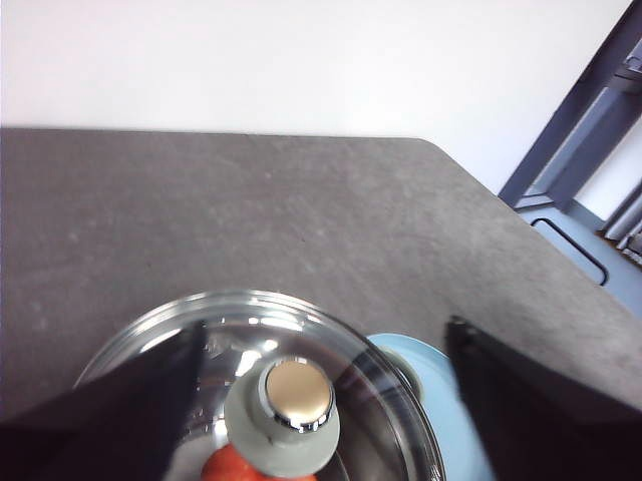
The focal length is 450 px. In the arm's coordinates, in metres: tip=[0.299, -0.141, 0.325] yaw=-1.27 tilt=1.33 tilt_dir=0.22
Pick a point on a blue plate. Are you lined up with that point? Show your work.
Blue plate: at (464, 458)
Going straight down, the gripper lands: below the image
Error right in the image ≈ 0.252 m
Error up in the image ≈ 0.167 m
Image right, in the arm's axes = (cos(yaw), sin(yaw)) = (cos(-1.27), sin(-1.27)) = (0.296, -0.955)
Image up, in the arm's axes = (-sin(yaw), cos(yaw)) = (0.955, 0.296)
Move = error right × image right + error up × image up = 0.252 × (0.296, -0.955) + 0.167 × (0.955, 0.296) = (0.234, -0.191) m
New position = tip + move = (0.299, -0.141) + (0.234, -0.191) = (0.533, -0.332) m
Distance to move = √(0.234² + (-0.191)²) = 0.302 m
Lined up (within 0.02 m)? 0.302 ≥ 0.02, so no
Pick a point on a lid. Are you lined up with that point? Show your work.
Lid: at (262, 333)
Going straight down, the gripper lands: below the image
Error right in the image ≈ 0.007 m
Error up in the image ≈ 0.171 m
Image right, in the arm's axes = (cos(yaw), sin(yaw)) = (cos(-1.27), sin(-1.27)) = (0.296, -0.955)
Image up, in the arm's axes = (-sin(yaw), cos(yaw)) = (0.955, 0.296)
Move = error right × image right + error up × image up = 0.007 × (0.296, -0.955) + 0.171 × (0.955, 0.296) = (0.165, 0.044) m
New position = tip + move = (0.299, -0.141) + (0.165, 0.044) = (0.464, -0.097) m
Distance to move = √(0.165² + 0.044²) = 0.171 m
Lined up (within 0.02 m)? 0.171 ≥ 0.02, so no
